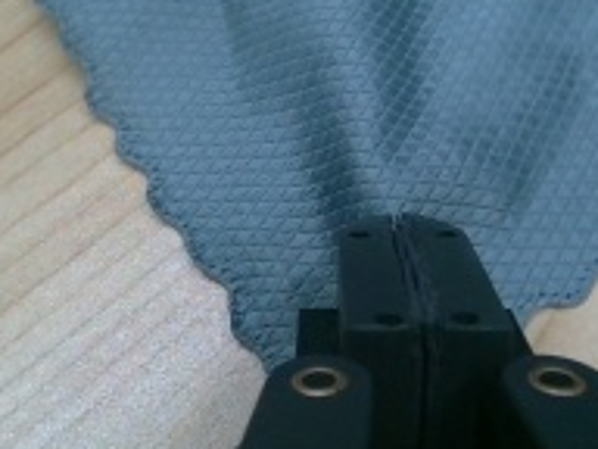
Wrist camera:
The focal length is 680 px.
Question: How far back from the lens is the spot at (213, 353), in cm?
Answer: 11.3cm from the camera.

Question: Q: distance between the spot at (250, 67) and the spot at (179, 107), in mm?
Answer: Best guess: 15mm.

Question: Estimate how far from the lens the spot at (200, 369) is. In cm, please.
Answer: About 11.3cm.

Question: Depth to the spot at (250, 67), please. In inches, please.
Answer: That's 4.9in.

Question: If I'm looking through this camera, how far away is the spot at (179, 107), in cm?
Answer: Around 12.2cm.

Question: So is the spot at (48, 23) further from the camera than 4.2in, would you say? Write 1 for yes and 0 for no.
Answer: 1

